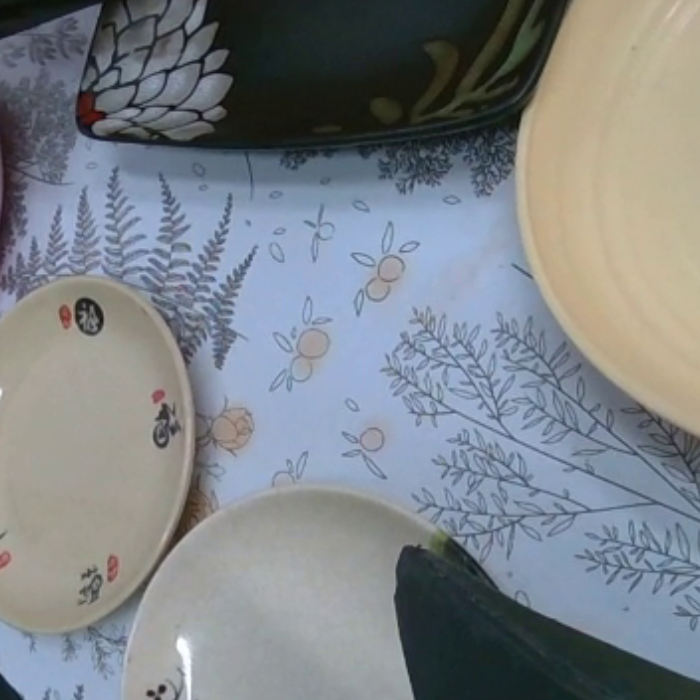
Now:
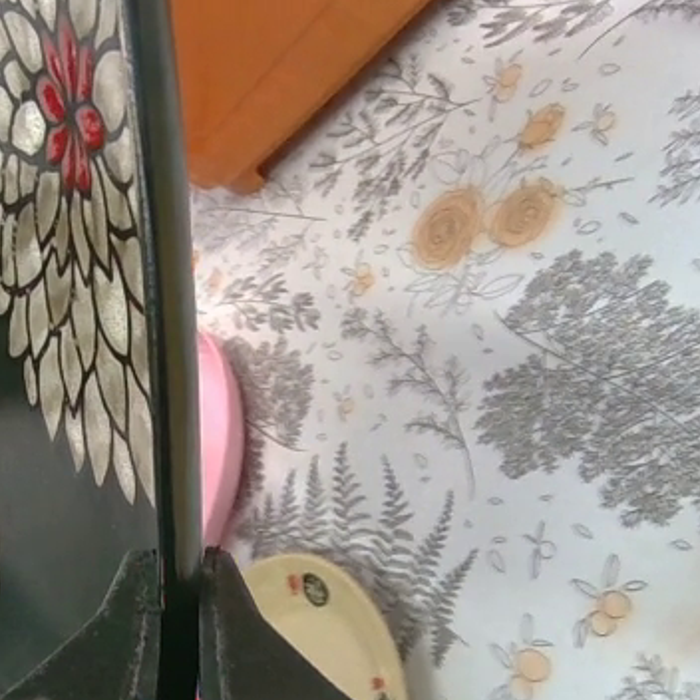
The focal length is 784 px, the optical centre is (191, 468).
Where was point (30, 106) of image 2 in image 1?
out of view
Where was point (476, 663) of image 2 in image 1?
[257, 354]
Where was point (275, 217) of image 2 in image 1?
out of view
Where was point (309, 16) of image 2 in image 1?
out of view
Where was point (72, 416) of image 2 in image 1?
out of view
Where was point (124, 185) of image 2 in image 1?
out of view
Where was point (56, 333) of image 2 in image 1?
out of view
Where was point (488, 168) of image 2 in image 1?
out of view
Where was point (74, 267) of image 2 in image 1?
out of view
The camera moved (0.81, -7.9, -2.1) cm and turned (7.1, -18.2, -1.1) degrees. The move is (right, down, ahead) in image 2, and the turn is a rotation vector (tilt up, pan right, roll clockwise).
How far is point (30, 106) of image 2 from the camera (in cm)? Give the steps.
Match in image 1: out of view, so can't triangulate
Depth ≈ 15.4 cm
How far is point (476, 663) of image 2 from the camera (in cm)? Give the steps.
Match in image 1: (257, 354)
Lens distortion: small
With the camera's turn undone = (257, 354) rotated by (-7.1, 18.2, 1.1) degrees = (524, 451)
Shift in y = 451 - 663 = -212 px
Pixels from centre = 451 - 468 = -17 px
Depth = (focal length × move down - pixels from centre × move ahead) / shift = (784 × (-7.9) - (-17) × (-2.1)) / (-212) = (-6193.6 - 35.7) / (-212) = -6229.3 / (-212) = 29.4 cm
